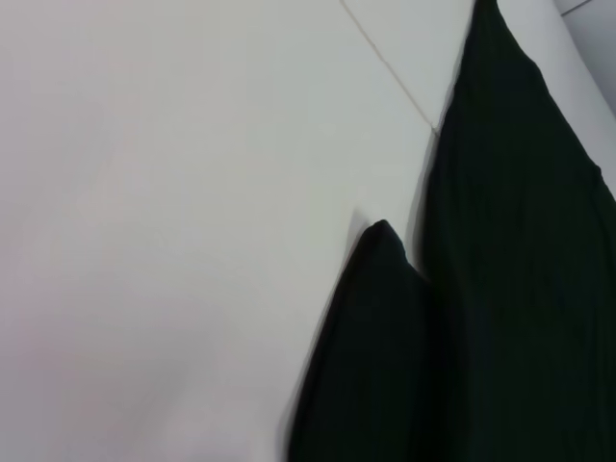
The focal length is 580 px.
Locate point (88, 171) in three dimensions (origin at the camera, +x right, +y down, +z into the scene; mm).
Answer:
(-67, -20, 185)

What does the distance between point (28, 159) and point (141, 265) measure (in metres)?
0.04

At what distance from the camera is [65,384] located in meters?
0.16

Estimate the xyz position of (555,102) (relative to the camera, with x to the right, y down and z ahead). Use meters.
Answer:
(0.276, -0.144, 0.644)

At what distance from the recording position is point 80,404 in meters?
0.16

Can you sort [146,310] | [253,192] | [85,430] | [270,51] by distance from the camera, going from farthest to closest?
[270,51], [253,192], [146,310], [85,430]

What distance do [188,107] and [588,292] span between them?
0.42 metres

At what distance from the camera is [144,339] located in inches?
7.08

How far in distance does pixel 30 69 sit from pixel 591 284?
0.49 m

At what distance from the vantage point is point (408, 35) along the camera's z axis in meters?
0.42

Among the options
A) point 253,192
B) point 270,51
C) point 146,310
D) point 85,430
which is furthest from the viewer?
point 270,51

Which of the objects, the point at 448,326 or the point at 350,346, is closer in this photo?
the point at 350,346

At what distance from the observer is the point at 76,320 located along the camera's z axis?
0.17 m

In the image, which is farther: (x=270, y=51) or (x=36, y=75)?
(x=270, y=51)

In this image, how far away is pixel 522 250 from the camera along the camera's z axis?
43.1 centimetres

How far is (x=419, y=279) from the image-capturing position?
0.31 meters

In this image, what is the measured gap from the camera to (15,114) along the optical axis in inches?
6.86

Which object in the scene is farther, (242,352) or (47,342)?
(242,352)

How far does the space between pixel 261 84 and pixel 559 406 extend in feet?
0.94

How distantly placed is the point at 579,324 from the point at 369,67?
27.0 cm

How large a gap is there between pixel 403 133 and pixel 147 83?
18.9cm

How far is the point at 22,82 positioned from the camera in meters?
0.18

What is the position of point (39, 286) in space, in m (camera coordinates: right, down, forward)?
(-0.071, 0.014, 0.161)
